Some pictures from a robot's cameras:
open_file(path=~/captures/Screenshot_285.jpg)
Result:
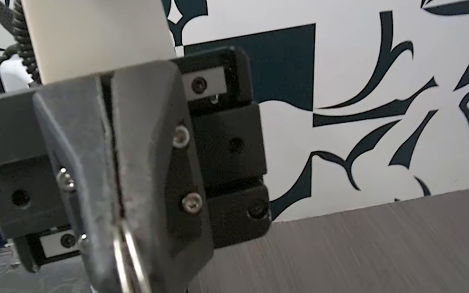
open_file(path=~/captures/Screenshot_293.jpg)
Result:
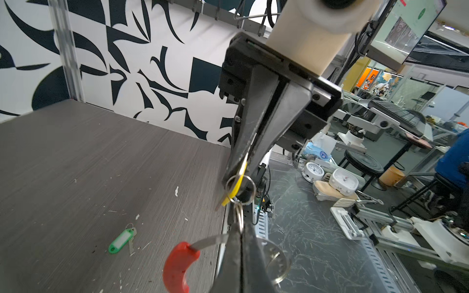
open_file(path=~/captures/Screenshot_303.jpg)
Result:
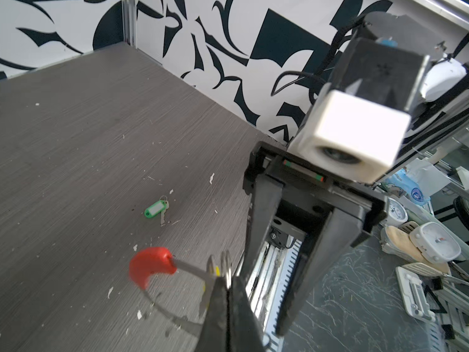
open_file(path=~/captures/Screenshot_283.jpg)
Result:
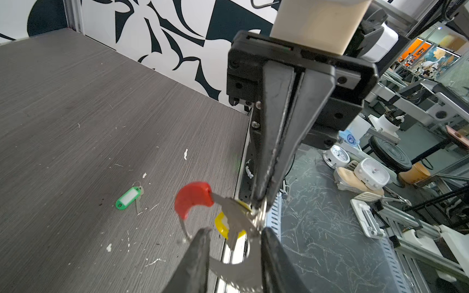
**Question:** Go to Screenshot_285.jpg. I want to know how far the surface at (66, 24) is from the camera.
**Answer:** around 0.138 metres

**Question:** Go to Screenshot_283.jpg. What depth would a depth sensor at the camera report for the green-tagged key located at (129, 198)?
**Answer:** around 0.365 metres

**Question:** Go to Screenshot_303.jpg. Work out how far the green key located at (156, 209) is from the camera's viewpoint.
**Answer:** around 0.445 metres

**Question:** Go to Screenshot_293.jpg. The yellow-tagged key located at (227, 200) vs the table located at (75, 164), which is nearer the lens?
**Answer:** the yellow-tagged key

